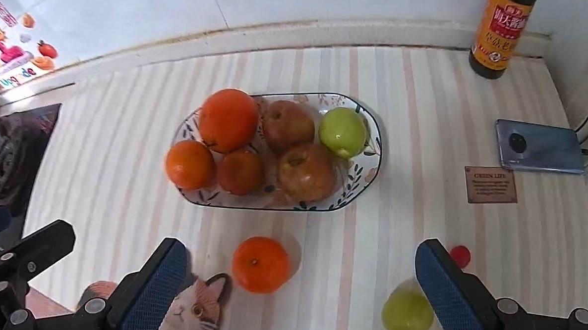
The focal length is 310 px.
Q: If the picture were rotated 270 degrees clockwise, would the blue phone appear below or above the green fruit seen at <341, 130>?
A: Above.
Q: To carry something from the green fruit seen at <341, 130> over to the blue phone, which direction in the camera image does the arm travel, left or right?
A: Right.
Q: If a marble started at the small brown card seen at <488, 184> and rolled straight toward the right edge of the photo, would it cross the photo's centre line?
A: No.
